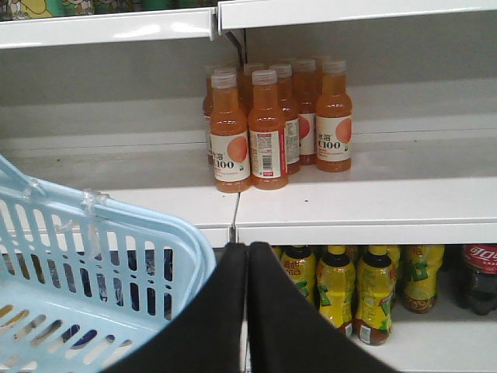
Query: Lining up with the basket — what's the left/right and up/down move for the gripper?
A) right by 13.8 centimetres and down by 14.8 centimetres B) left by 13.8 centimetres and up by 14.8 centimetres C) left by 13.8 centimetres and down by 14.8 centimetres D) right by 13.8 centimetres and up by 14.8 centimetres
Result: C
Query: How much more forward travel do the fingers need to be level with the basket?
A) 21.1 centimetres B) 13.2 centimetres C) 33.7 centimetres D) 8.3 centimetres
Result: A
